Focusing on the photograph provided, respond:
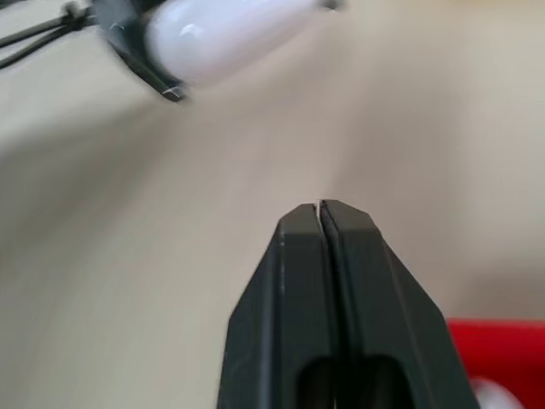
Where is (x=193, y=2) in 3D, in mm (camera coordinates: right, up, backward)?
(-21, 54, -117)

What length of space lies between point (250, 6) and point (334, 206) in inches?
2.48

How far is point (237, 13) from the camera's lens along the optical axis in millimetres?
117

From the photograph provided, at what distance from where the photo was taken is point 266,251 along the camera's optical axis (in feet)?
0.242

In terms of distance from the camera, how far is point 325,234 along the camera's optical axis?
0.256 feet

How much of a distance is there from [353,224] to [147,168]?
200 millimetres

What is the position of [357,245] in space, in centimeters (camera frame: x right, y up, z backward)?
(1.4, -0.7, -7.1)

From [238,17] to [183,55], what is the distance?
0.018m

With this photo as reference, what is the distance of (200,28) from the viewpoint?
11.7 centimetres

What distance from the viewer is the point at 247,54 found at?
125mm

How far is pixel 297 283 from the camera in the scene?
0.212 ft

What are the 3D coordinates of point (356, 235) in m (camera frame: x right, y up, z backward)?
(0.014, -0.005, -0.073)

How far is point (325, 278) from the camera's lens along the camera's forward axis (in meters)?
0.067

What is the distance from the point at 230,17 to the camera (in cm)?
11.7

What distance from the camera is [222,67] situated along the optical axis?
0.125m
